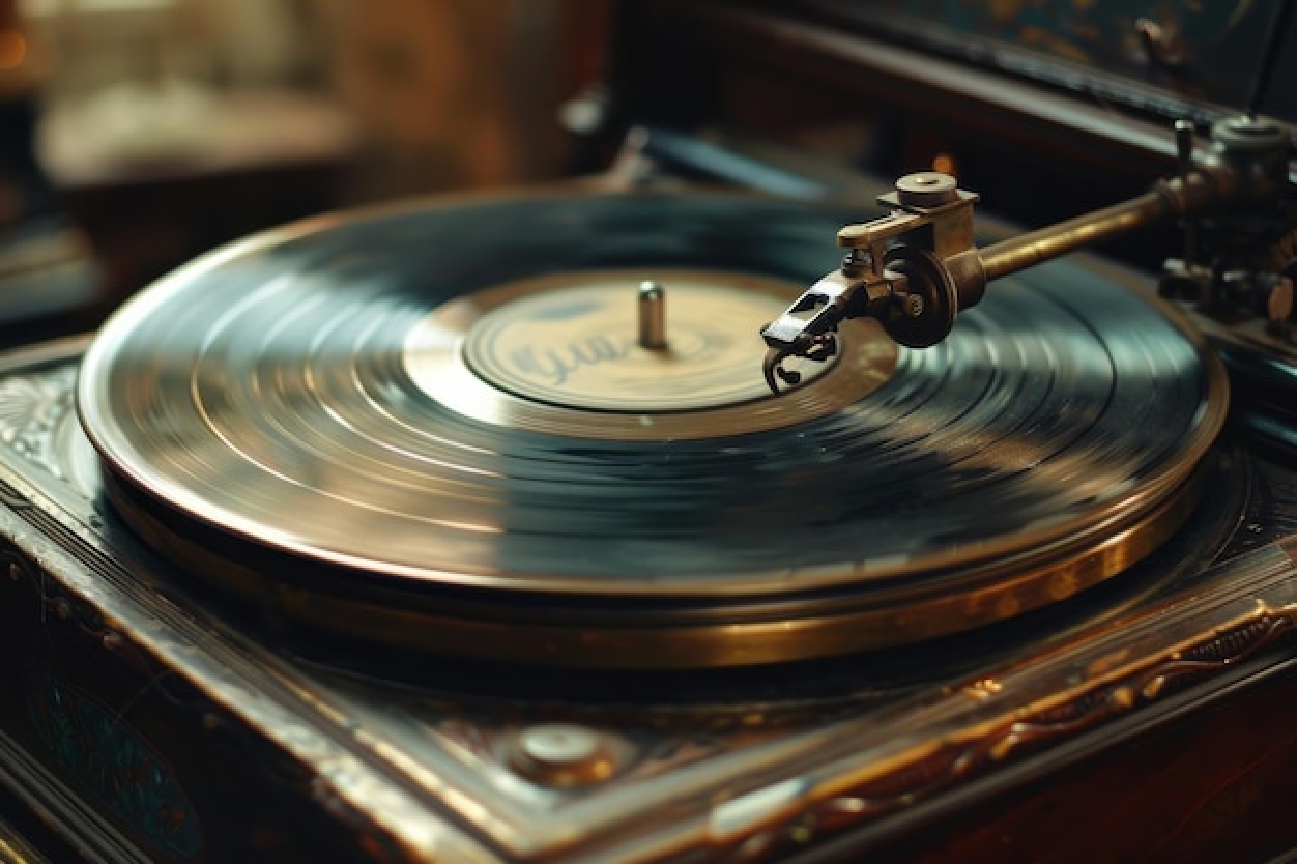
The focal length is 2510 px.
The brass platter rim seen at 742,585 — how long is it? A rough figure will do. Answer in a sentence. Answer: The span of the brass platter rim seen at 742,585 along its longest direction is 11 inches.
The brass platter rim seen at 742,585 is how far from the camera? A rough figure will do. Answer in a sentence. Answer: In this image, the depth of the brass platter rim seen at 742,585 is roughly 24 inches.
